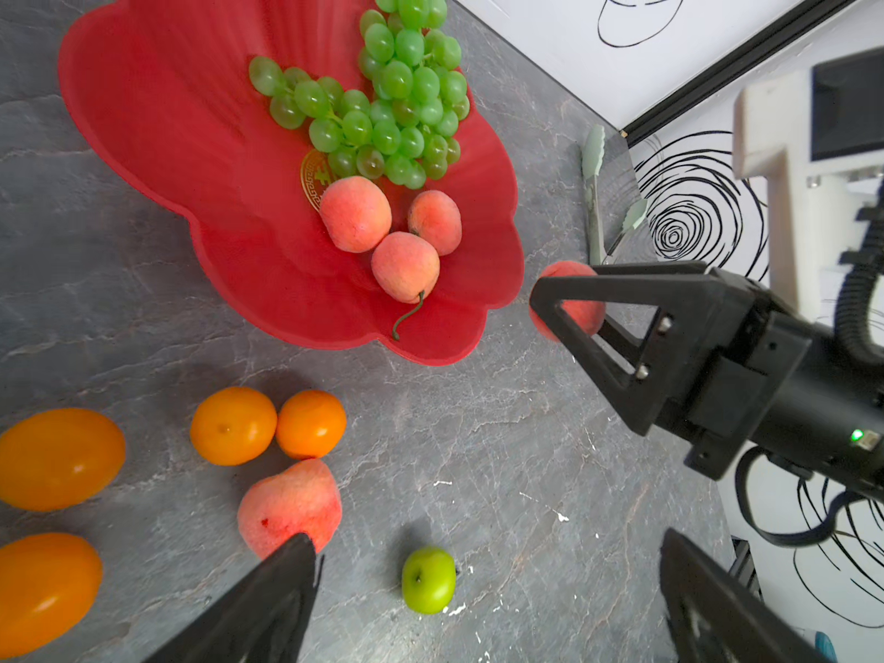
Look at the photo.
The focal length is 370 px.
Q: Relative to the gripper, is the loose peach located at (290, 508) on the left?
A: yes
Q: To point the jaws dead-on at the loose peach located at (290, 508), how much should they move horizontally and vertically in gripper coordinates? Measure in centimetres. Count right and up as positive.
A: -8.5, -4.5
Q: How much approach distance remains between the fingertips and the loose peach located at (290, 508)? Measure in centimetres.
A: 4.8
